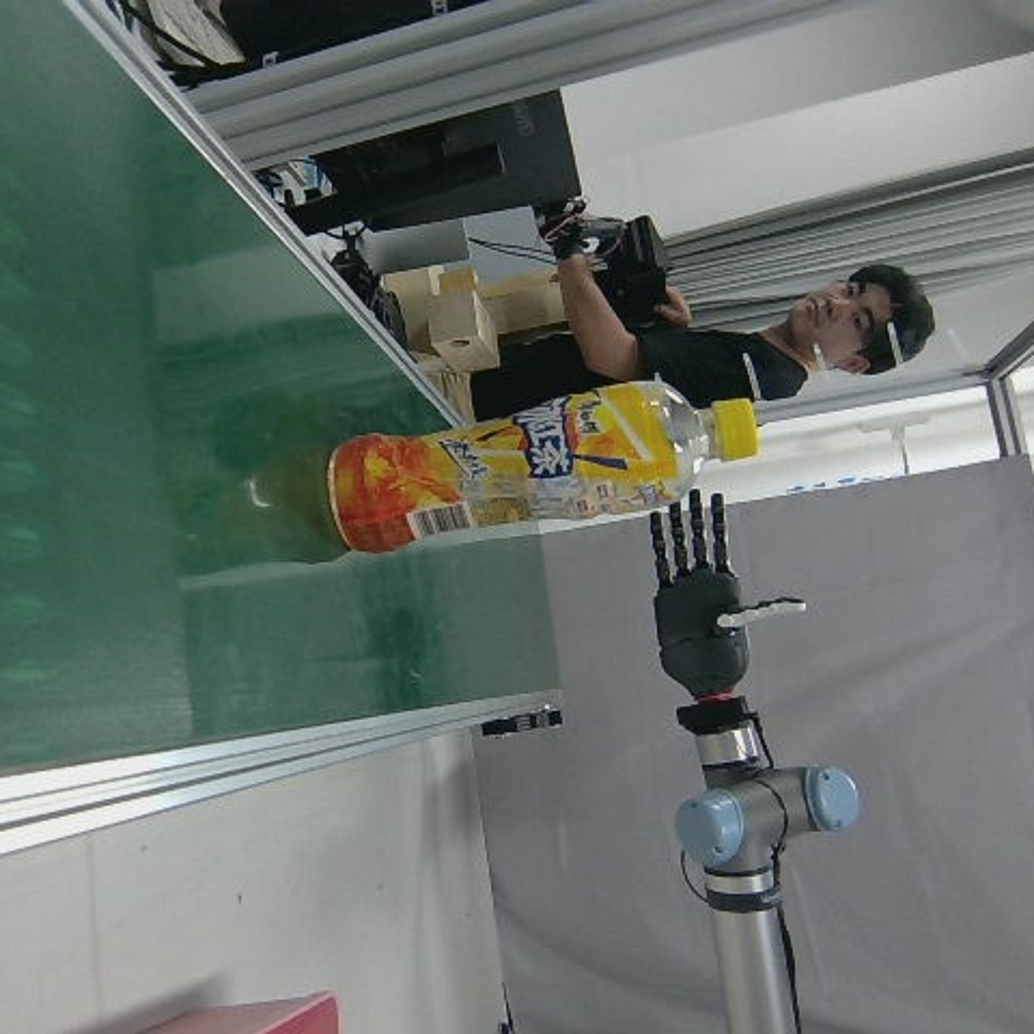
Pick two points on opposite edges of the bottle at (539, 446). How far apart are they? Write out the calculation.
Physical span ≈ 6.1 cm
Edges: (533, 407), (552, 517)
Span in pixels = √((552 − 533)² + (517 − 407)²) = 112 px
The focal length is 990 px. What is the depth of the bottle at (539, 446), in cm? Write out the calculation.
Depth = focal length × physical span ÷ span in pixels = 990 × 6.1 ÷ 112 = 53.9 cm
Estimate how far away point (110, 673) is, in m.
0.292
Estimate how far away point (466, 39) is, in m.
0.596
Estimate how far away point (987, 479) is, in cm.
150.7
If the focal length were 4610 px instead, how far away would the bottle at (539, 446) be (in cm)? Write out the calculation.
Depth = focal length × physical span ÷ span in pixels = 4610 × 6.1 ÷ 112 = 251.1 cm
